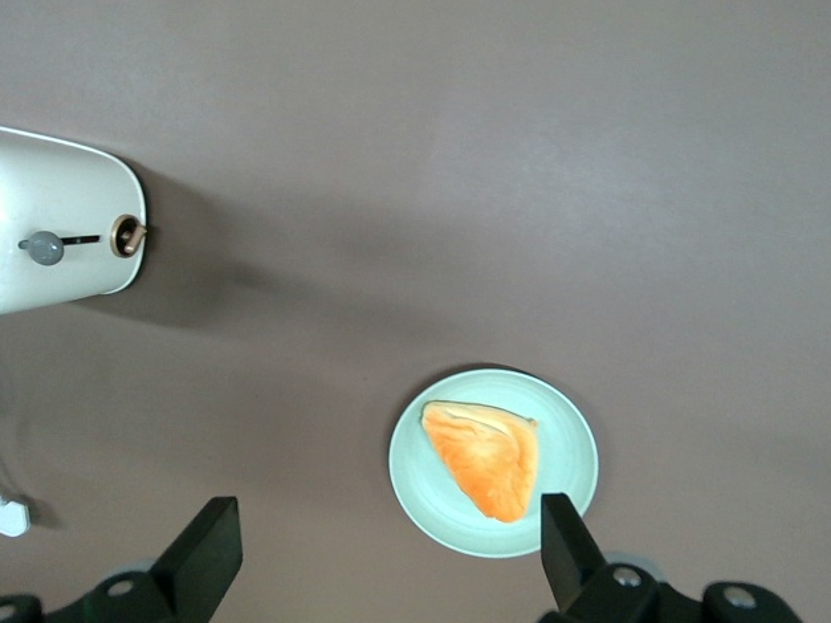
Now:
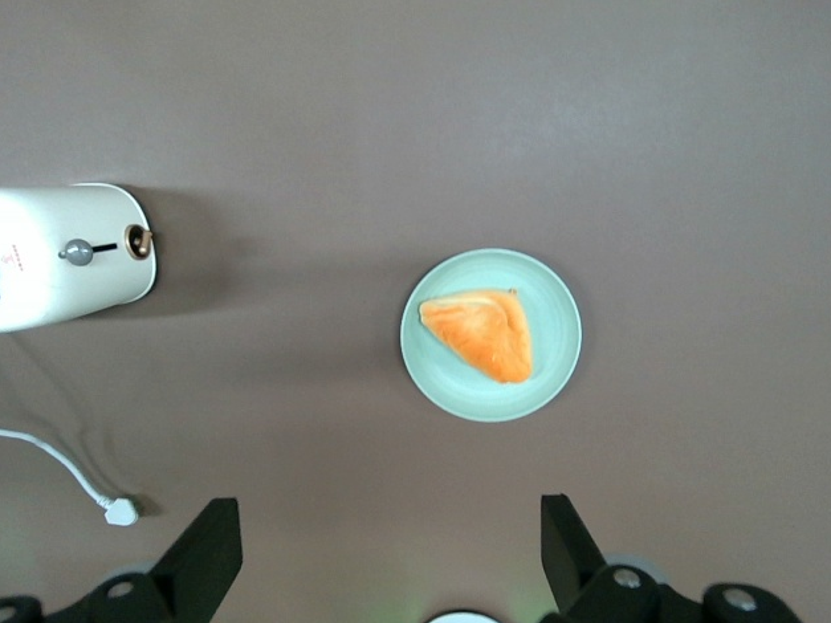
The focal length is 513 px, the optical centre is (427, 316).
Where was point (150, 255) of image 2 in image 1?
[136, 253]
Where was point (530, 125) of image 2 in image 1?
[614, 252]
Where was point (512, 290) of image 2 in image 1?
[532, 421]
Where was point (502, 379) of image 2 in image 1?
[490, 514]
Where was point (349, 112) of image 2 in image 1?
[417, 169]
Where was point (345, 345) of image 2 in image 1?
[327, 417]
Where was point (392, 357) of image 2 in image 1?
[377, 447]
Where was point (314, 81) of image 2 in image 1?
[389, 122]
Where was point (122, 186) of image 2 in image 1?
[129, 163]
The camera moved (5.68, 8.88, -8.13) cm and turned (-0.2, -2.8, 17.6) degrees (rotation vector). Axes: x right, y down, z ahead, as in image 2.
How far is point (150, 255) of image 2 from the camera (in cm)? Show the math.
Match in image 1: (136, 253)
Lens distortion: small
With the camera's turn undone = (136, 253) rotated by (0.2, 2.8, -17.6) degrees = (162, 338)
Disparity in y = 338 - 255 = 83 px
Pixels from centre = 338 - 316 = 22 px
Depth = (focal length × move down - pixels from centre × move ahead) / disparity = (513 × 8.88 - 22 × (-8.13)) / 83 = (4555.44 - (-178.86)) / 83 = 4734.3 / 83 = 57.0 cm
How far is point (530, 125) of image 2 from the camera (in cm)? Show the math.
Match in image 1: (614, 252)
Lens distortion: small
With the camera's turn undone = (614, 252) rotated by (0.2, 2.8, -17.6) degrees = (614, 191)
Disparity in x = 614 - 530 = 84 px
Pixels from centre = 614 - 427 = 187 px
Depth = (focal length × move right - pixels from centre × move ahead) / disparity = (513 × 5.68 - 187 × (-8.13)) / 84 = (2913.84 - (-1520.31)) / 84 = 4434.15 / 84 = 52.8 cm
